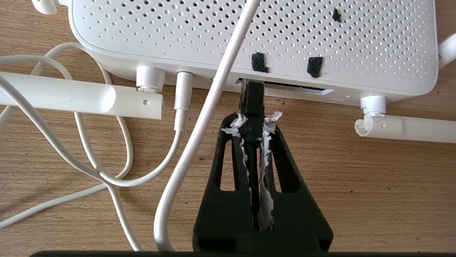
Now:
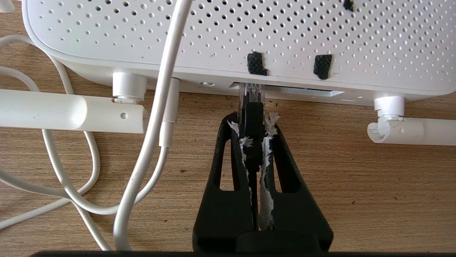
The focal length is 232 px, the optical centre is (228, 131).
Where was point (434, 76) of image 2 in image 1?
[413, 78]
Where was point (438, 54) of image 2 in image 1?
[412, 60]
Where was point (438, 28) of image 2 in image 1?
[412, 38]
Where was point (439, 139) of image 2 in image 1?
[420, 132]
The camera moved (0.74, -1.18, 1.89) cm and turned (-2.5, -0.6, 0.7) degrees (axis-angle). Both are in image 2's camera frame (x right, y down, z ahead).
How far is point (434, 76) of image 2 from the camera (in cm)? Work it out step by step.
Same point in image 1: (413, 78)
Lens distortion: small
With the camera's turn undone = (413, 78) rotated by (2.5, 0.6, -0.7) degrees = (418, 64)
Shift in x = 418 − 434 = -16 px
Pixels from centre = 418 − 228 = 190 px
Depth = (focal length × move right − pixels from centre × move ahead) / shift = (232 × 0.74 − 190 × 1.89) / (-16) = (171.68 − 359.1) / (-16) = -187.42 / (-16) = 11.7 cm
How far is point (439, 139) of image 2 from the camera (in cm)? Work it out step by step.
Same point in image 1: (420, 132)
Lens distortion: small
With the camera's turn undone = (420, 132) rotated by (2.5, 0.6, -0.7) degrees = (424, 119)
Shift in y = 119 − 139 = -20 px
Pixels from centre = 119 − 131 = -12 px
Depth = (focal length × move down − pixels from centre × move ahead) / shift = (232 × (-1.18) − (-12) × 1.89) / (-20) = (-273.76 − (-22.68)) / (-20) = -251.08 / (-20) = 12.6 cm
